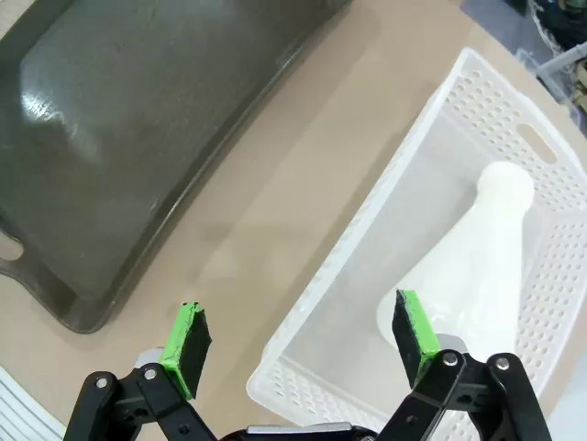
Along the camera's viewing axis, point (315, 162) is 26.1 centimeters out.
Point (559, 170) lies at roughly 23.4 centimeters from the camera.
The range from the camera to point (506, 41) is 131.3 centimeters.
